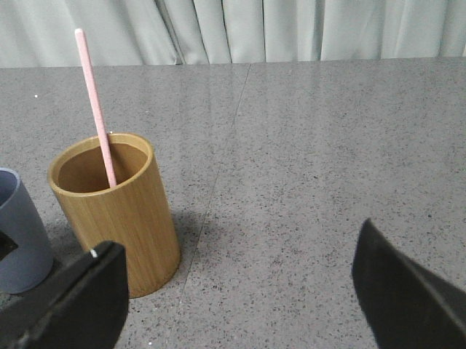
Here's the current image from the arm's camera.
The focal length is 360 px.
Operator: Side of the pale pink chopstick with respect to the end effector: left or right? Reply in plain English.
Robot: Confirmed: left.
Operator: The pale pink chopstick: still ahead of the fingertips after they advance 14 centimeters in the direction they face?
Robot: Yes.
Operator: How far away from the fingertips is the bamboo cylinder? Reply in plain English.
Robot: approx 17.6 centimeters
